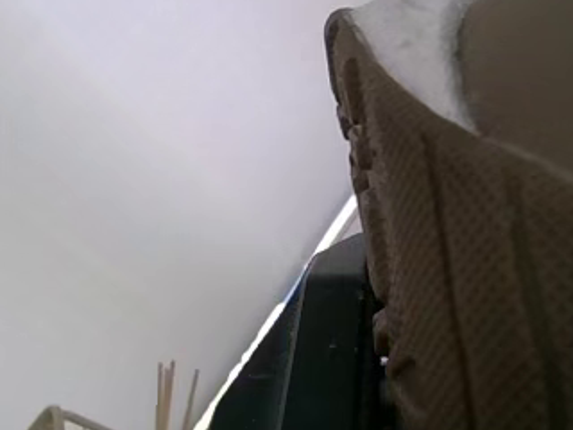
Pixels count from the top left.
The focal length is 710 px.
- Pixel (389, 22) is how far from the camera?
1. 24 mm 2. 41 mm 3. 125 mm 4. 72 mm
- 4
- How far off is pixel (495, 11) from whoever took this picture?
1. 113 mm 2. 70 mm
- 2
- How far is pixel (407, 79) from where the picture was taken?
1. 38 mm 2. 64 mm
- 2
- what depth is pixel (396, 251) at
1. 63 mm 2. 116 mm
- 1
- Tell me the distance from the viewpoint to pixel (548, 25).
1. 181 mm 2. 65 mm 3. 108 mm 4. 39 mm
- 2
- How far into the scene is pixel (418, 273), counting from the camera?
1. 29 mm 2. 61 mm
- 2
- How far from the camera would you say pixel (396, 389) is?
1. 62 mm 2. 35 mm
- 1
